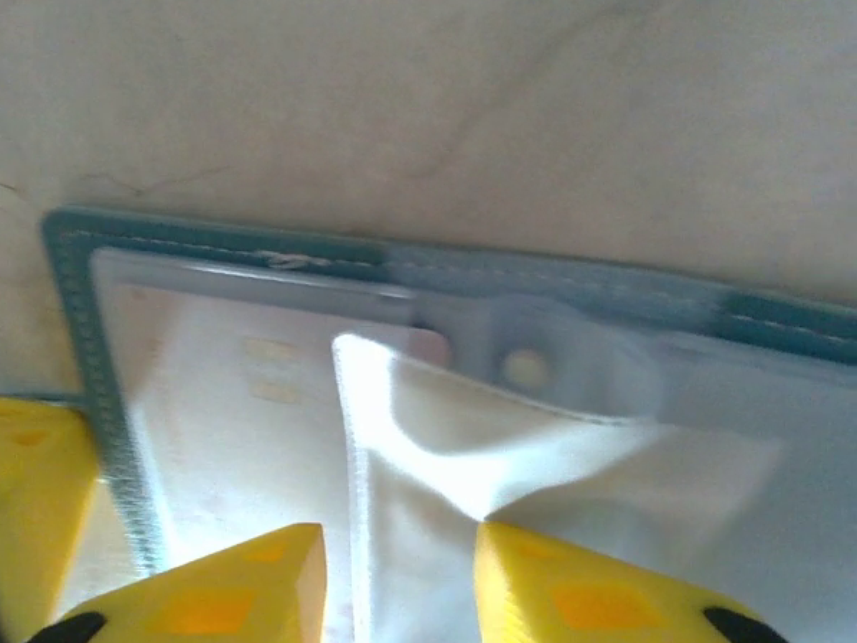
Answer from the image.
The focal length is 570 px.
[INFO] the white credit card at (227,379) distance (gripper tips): 0.04 meters
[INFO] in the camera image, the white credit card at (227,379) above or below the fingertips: above
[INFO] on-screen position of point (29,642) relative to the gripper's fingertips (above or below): below
